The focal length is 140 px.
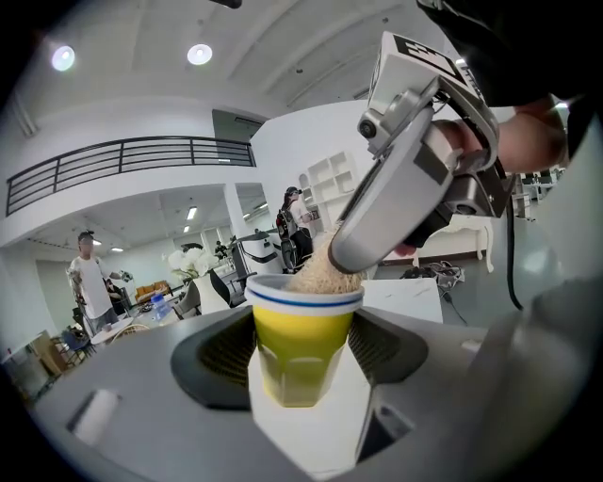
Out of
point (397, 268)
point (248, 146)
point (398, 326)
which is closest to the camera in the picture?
point (398, 326)

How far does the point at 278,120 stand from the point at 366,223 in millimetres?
3654

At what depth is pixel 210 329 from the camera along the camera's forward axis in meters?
0.061

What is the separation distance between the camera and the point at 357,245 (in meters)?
0.062

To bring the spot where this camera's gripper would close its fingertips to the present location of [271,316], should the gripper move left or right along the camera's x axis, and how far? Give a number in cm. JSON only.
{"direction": "left", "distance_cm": 2.4}

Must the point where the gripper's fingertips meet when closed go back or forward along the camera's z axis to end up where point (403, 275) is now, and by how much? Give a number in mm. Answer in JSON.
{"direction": "forward", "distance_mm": 1265}

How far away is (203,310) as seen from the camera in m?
0.384

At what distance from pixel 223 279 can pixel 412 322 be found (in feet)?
9.811

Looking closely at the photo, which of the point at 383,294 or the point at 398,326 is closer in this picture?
the point at 398,326

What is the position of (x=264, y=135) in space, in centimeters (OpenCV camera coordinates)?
(-86.5, -249.6, 293.7)

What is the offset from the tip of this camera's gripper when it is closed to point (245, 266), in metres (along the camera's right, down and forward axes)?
(-0.877, 0.405, 2.039)

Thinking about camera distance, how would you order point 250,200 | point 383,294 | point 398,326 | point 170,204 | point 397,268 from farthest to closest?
point 250,200 > point 170,204 > point 397,268 > point 383,294 > point 398,326

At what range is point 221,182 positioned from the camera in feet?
8.716

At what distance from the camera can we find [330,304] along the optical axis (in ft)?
0.244

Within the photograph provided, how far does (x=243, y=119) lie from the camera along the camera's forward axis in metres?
3.668

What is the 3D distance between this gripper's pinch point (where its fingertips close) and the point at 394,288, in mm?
414

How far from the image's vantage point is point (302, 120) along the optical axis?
224.1cm

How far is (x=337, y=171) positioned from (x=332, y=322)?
2329 millimetres

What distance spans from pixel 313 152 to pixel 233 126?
3232 mm

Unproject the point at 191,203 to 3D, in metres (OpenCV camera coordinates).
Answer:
(-2.888, -0.917, 3.198)

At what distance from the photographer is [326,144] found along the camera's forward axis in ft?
6.873

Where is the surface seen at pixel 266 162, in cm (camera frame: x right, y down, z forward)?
(-80.2, -179.4, 307.7)

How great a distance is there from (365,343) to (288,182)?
297.4 cm

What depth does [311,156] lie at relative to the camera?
2.321 metres

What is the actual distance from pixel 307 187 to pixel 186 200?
298.3 cm

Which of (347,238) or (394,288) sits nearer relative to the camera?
(347,238)

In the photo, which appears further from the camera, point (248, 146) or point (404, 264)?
point (248, 146)
